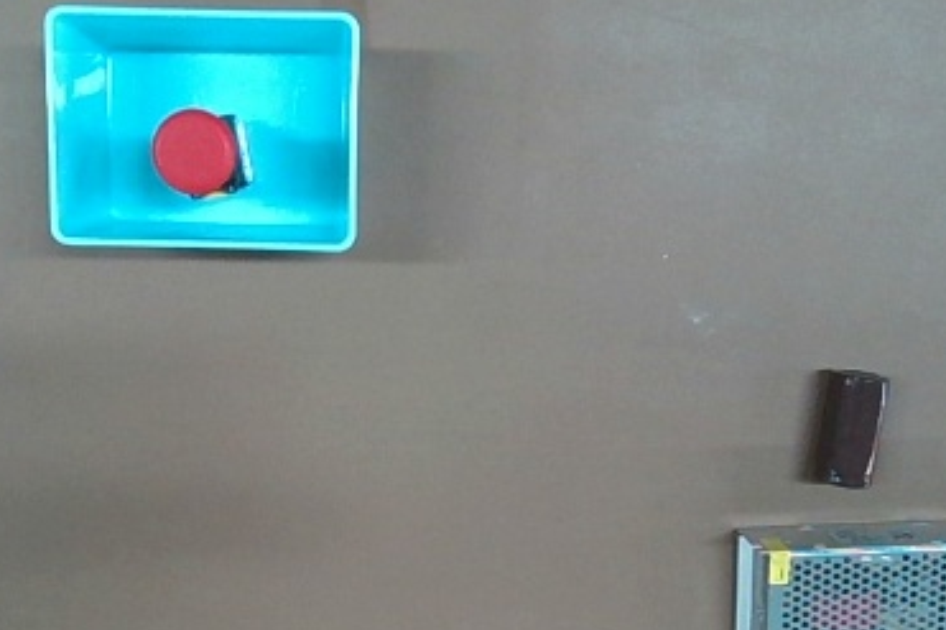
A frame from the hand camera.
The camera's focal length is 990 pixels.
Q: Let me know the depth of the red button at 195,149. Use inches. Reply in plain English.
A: The red button at 195,149 is at a depth of 17.6 inches.
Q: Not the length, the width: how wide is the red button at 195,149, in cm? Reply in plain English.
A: The true width of the red button at 195,149 is 3.7 centimetres.
